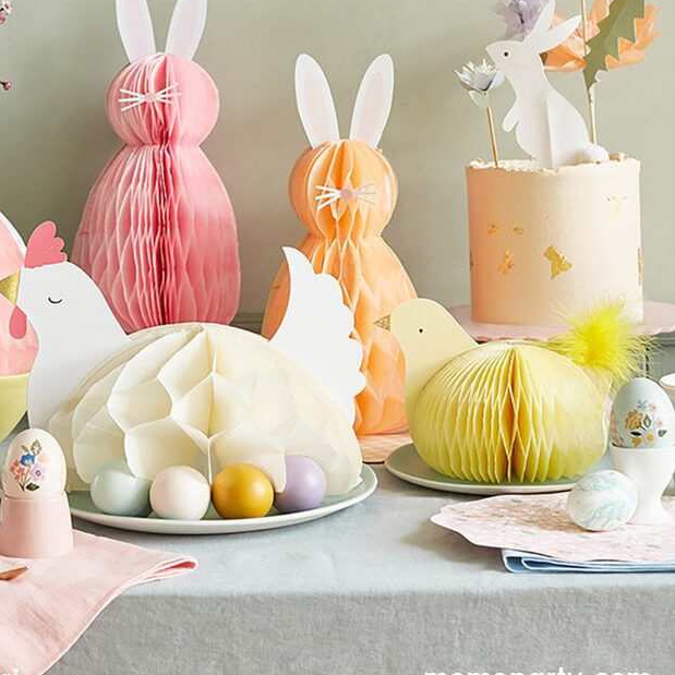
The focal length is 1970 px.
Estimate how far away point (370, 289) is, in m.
1.694
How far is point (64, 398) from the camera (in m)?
1.533
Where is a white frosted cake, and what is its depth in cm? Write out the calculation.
Location: (553, 239)
Opposite edges: (470, 258), (638, 219)
Apparent span = sqrt((638 - 470)**2 + (258 - 219)**2) = 172 px
Physical span ~ 14.8 cm
Distance from the camera = focal length * physical span / apparent span = 1970 * 14.8 / 172 = 169.5 cm
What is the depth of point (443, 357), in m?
1.567
